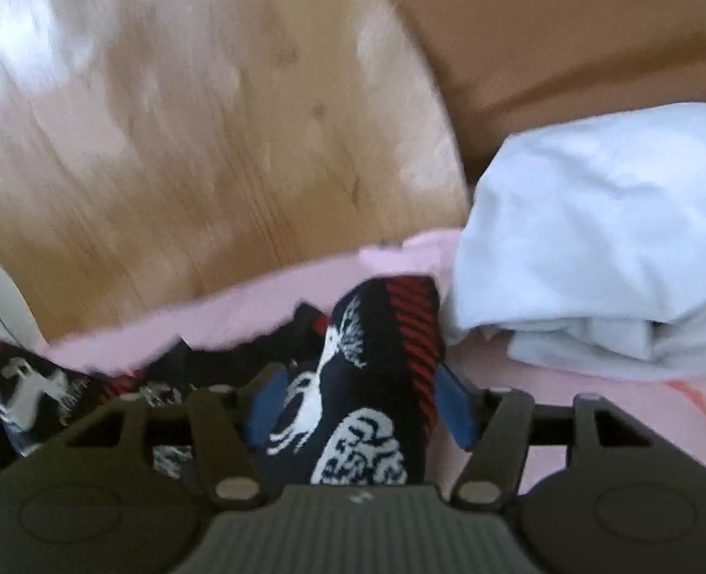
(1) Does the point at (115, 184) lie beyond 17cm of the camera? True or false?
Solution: True
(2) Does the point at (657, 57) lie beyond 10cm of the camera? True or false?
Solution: True
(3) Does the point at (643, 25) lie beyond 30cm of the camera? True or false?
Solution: False
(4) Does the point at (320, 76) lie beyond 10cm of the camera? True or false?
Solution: True
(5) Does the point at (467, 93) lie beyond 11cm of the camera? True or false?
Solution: True
